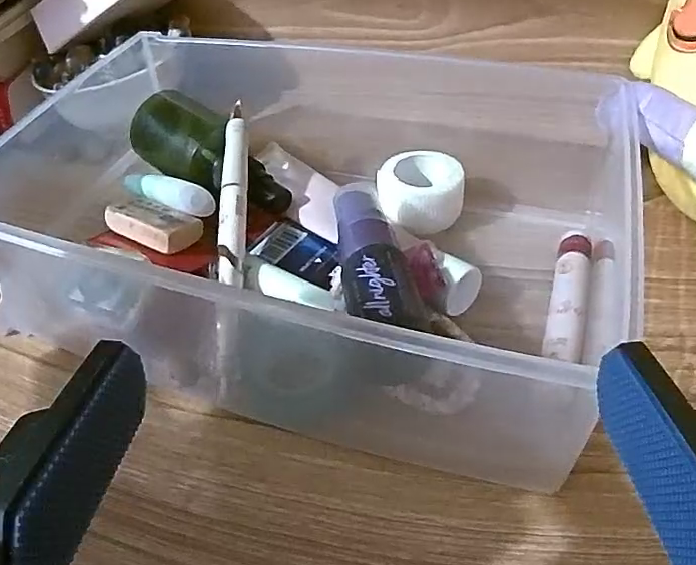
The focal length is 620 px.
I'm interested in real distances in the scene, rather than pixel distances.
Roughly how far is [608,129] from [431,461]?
0.548ft

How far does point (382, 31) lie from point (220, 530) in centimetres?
30.5

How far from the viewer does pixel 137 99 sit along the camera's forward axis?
0.317 m

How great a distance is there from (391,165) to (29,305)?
0.573ft

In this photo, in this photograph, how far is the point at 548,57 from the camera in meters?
0.353

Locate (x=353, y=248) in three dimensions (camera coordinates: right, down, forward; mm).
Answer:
(2, -12, 225)

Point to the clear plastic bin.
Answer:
(579,423)

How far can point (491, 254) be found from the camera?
0.908ft

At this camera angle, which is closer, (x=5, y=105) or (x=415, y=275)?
(x=415, y=275)

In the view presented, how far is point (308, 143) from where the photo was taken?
0.321 m

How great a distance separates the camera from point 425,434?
0.184 metres

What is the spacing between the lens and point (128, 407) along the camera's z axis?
0.327 feet

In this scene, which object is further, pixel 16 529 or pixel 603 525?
pixel 603 525

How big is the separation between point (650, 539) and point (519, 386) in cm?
8.7

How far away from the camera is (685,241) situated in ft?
0.882

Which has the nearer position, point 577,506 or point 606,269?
point 577,506

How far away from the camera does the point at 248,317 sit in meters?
0.169

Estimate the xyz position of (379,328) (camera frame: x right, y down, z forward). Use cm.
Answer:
(0.8, 1.2, 15.7)
